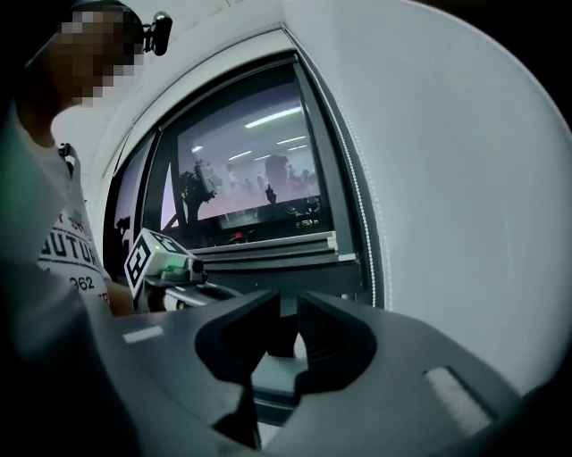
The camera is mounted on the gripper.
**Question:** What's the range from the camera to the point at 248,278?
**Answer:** About 301 mm.

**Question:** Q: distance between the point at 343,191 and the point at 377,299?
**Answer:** About 217 mm.

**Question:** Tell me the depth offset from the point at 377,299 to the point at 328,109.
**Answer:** About 69 mm.

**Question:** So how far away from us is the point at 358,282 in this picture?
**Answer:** About 249 mm.

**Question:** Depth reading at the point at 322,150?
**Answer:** About 283 mm.

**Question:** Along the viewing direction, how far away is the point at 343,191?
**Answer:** About 263 mm.

